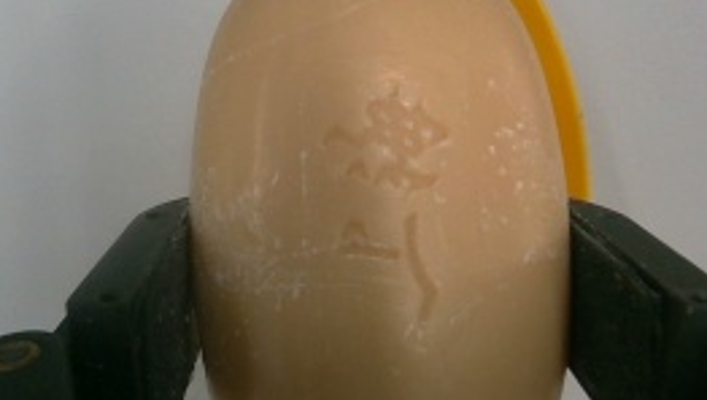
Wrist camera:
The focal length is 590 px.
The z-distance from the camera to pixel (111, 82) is 192mm.
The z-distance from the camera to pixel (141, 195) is 186mm.
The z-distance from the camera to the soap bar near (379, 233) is 67mm.
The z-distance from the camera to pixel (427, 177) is 69mm.
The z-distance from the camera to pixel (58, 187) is 185mm.
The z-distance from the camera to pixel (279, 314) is 70mm.
